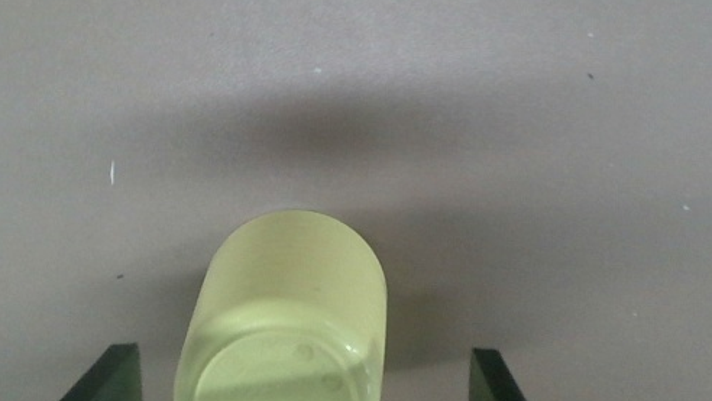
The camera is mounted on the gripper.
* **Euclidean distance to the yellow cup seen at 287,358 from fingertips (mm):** 22
